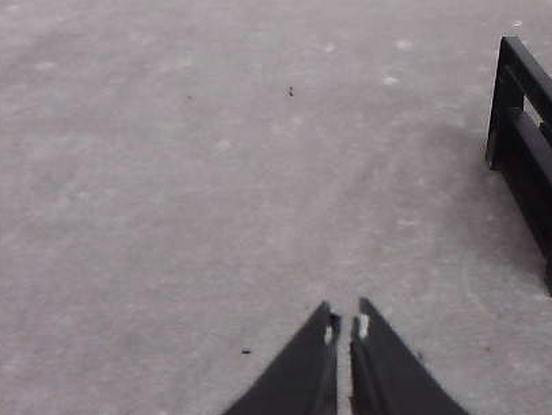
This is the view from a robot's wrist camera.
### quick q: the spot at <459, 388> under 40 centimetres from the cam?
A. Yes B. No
A

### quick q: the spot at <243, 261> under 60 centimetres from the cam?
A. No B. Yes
B

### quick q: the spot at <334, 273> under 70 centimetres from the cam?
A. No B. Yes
B

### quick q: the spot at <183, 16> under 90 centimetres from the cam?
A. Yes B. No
A

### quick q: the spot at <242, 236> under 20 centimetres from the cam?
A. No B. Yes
A

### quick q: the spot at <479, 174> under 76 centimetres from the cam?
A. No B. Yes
B

